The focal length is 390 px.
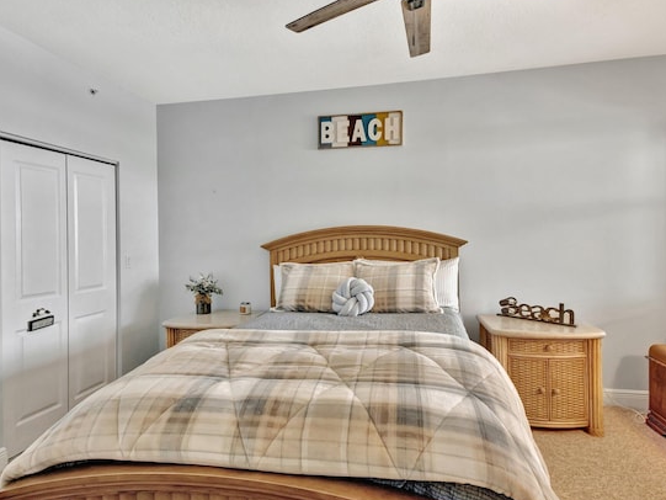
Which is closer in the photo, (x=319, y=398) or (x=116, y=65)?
(x=319, y=398)

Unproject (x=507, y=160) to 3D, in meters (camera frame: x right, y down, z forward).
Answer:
(1.37, -0.70, 2.96)

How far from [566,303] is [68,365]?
369 cm

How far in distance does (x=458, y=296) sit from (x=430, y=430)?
2.13m

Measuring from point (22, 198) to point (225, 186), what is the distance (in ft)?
4.72

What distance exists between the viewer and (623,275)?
2777 mm

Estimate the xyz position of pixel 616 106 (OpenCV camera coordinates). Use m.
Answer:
(2.09, -1.06, 2.76)

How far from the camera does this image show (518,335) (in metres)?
2.44

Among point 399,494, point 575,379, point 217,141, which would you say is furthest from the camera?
point 217,141

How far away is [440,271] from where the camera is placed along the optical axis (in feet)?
9.25

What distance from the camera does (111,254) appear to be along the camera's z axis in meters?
3.20

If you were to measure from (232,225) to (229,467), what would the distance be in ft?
8.65

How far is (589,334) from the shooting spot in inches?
93.1

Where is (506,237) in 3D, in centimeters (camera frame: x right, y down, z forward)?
(136, -10, 297)

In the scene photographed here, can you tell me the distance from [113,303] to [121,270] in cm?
28

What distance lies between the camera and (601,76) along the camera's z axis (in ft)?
9.11

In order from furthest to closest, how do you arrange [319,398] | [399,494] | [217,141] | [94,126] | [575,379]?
[217,141] > [94,126] > [575,379] > [319,398] > [399,494]

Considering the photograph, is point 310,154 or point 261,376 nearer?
point 261,376

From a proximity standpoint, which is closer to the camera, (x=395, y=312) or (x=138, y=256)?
(x=395, y=312)

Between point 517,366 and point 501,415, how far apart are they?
157cm

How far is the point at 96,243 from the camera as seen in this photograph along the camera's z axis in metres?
3.05

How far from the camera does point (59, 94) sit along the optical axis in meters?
2.70

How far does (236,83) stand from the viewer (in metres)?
3.15
